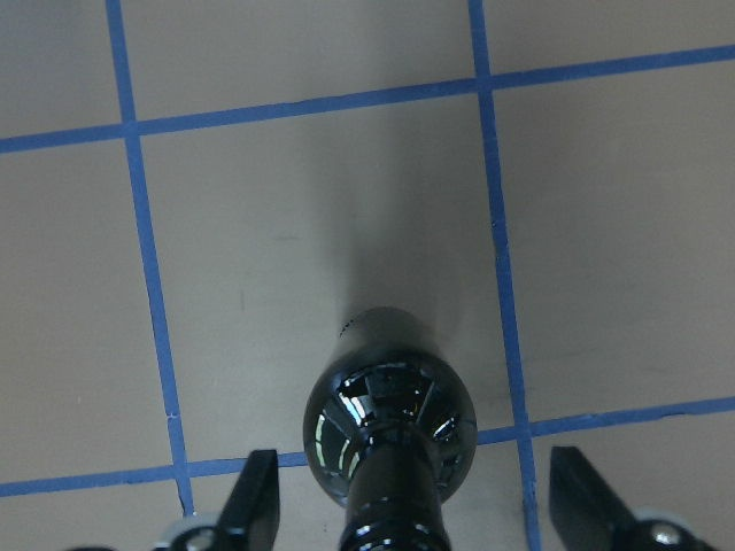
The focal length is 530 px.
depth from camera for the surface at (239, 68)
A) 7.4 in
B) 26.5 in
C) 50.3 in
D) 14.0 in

D)

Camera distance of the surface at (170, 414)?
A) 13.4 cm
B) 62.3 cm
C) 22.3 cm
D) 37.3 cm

D)

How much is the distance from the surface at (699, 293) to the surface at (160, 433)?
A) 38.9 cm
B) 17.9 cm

A)

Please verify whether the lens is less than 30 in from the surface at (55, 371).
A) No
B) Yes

B)

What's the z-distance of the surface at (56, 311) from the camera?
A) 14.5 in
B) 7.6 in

A)

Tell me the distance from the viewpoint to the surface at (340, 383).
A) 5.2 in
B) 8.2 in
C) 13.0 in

B)

